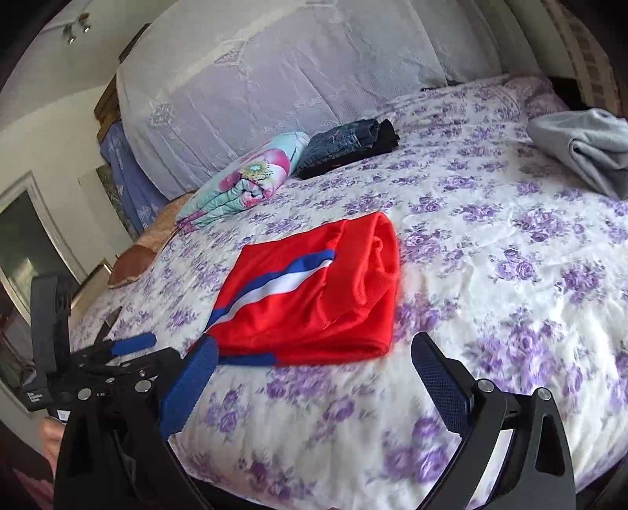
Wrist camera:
Between the surface at (266,152) and the surface at (416,132), the object deeper in the scene is the surface at (266,152).
The camera's distance to the surface at (114,345) is greater than its distance to the surface at (504,301) by 0.05m.
Measured in 3D, the distance from the surface at (417,401) to the surface at (504,301) is 0.10m.
Relative to the camera, the surface at (308,385) is deeper than the surface at (417,401) by 0.04m.
The distance separating the surface at (114,345) and the surface at (266,152) is roughly 0.68m.
The distance between the camera and the surface at (510,366) comes out to 0.11m.
As the crow flies, the surface at (510,366) to the surface at (308,385) is 0.14m.
